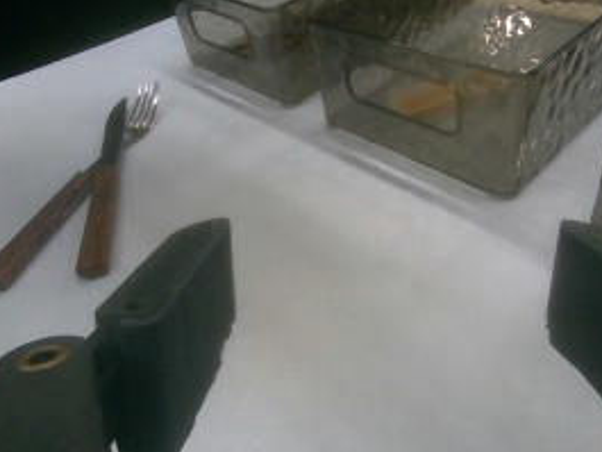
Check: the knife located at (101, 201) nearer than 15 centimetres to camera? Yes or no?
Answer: no
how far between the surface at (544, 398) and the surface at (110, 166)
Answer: 29.6 centimetres
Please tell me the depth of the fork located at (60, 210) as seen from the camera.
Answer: 32.1 centimetres
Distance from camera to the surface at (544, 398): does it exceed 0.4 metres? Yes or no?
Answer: no
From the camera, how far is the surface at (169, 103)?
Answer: 42.2 centimetres
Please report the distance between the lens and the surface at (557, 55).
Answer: 22.6 centimetres
